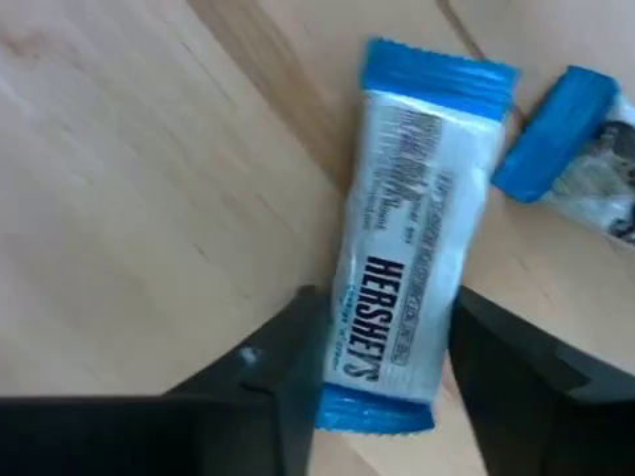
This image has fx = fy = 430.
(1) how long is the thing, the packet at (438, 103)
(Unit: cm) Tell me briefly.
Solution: 8.7cm, roughly.
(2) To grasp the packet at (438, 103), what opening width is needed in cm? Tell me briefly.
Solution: It measures about 2.8cm.
